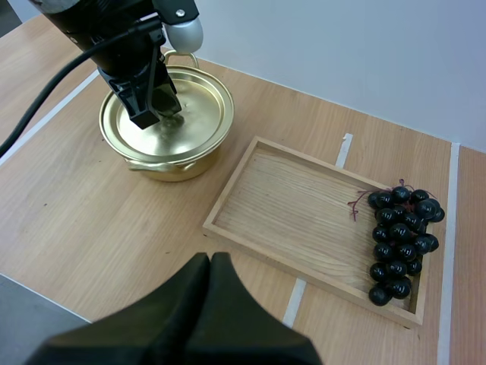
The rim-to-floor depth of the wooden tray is 16 millimeters.
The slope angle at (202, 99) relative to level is 7 degrees.
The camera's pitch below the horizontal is 58 degrees.
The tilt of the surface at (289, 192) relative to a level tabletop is 1 degree.
